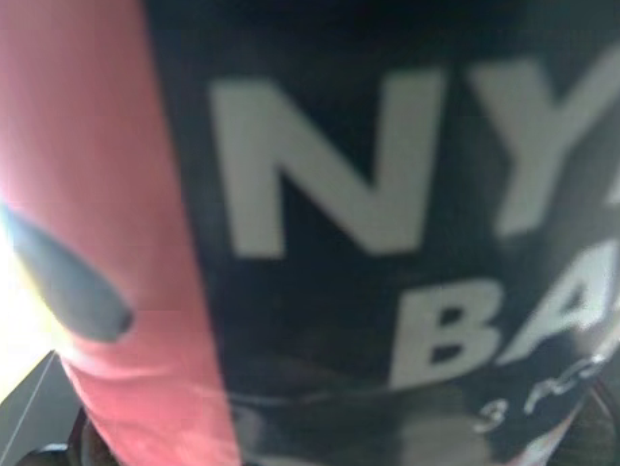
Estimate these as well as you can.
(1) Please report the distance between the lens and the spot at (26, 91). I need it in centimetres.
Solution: 5.0 cm
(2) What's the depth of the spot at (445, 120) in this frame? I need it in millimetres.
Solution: 51 mm
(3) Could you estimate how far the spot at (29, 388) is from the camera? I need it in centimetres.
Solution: 6.5 cm
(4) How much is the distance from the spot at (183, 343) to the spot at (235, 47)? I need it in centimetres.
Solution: 3.5 cm
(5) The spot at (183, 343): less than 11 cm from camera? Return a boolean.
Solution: true
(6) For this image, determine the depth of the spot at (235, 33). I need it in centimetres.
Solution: 4.6 cm
